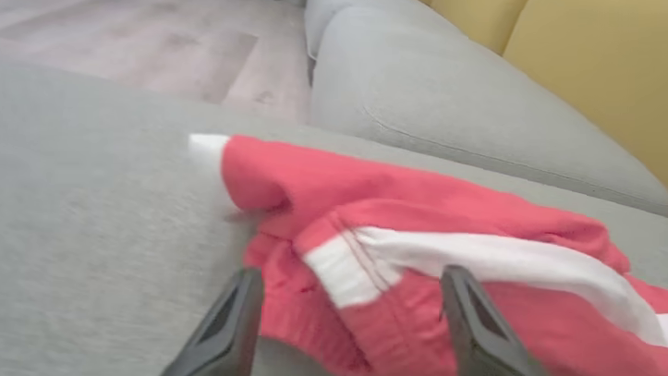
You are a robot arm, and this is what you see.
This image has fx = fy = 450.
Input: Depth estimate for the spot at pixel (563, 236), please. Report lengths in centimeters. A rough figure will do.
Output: 18 cm, roughly.
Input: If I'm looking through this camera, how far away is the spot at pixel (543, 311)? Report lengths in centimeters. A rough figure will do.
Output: It's 15 cm away.
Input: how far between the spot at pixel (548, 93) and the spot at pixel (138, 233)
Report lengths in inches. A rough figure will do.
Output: Roughly 40 in.
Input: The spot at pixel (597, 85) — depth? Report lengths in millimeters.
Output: It's about 1062 mm away.
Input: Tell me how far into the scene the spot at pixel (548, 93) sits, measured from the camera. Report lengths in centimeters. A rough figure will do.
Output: Roughly 103 cm.
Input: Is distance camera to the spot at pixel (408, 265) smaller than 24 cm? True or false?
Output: True
